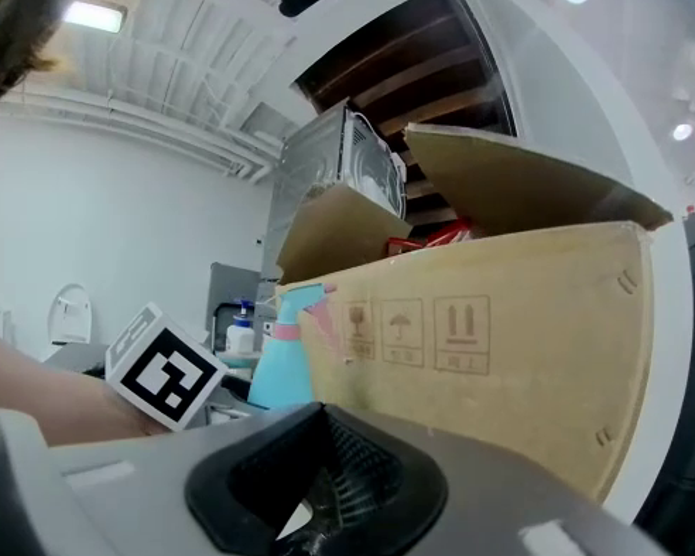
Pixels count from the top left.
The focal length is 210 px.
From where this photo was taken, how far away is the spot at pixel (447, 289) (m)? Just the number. 0.19
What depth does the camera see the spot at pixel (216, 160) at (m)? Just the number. 1.97
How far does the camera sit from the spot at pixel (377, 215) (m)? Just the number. 0.55
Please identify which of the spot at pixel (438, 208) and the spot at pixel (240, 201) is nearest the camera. spot at pixel (438, 208)
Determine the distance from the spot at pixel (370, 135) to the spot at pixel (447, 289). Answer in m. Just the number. 1.04
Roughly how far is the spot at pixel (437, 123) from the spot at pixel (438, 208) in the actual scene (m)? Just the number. 0.71
